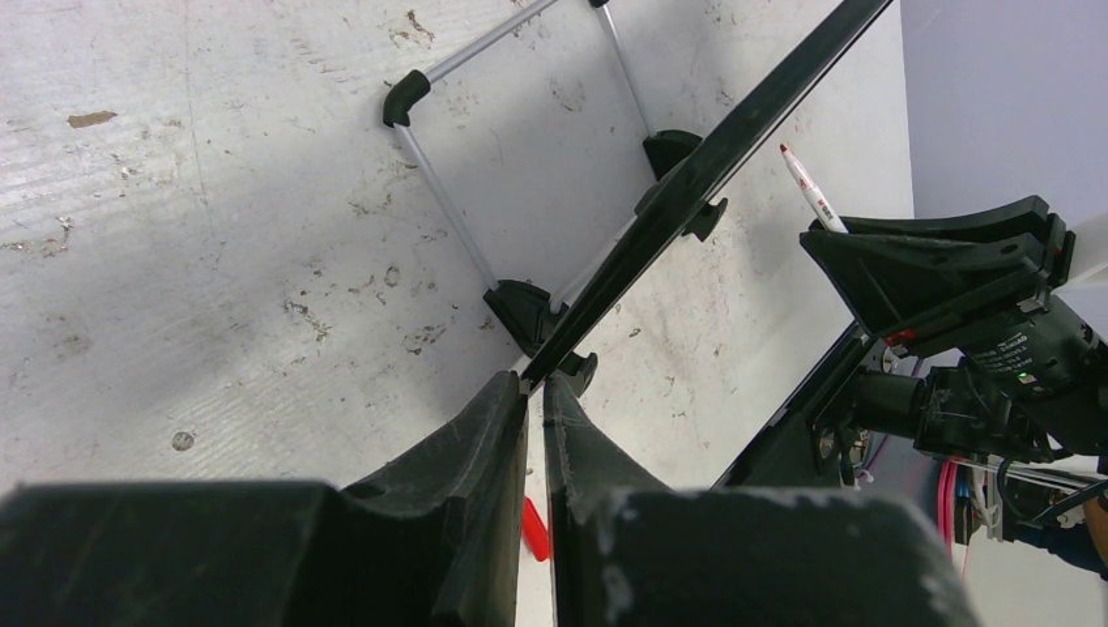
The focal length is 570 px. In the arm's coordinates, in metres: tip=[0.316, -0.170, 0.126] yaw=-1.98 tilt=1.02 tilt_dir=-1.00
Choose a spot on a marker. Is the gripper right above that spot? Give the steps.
Marker: pixel (829, 218)
Going straight down, the gripper lands at: (352, 339)
Offset right in the image ≈ 0.284 m
Offset up in the image ≈ 0.062 m
Image right, in the arm's axes = (cos(yaw), sin(yaw)) = (cos(-1.98), sin(-1.98)) = (-0.398, -0.917)
Image up, in the arm's axes = (-sin(yaw), cos(yaw)) = (0.917, -0.398)
Move = offset right * image right + offset up * image up = 0.284 * (-0.398, -0.917) + 0.062 * (0.917, -0.398) = (-0.056, -0.285) m
New position = tip + move = (0.316, -0.170) + (-0.056, -0.285) = (0.260, -0.455) m
Length of the move = sqrt((-0.056)^2 + (-0.285)^2) = 0.290 m
Lined up (within 0.02 m)? 0.290 >= 0.02, so no
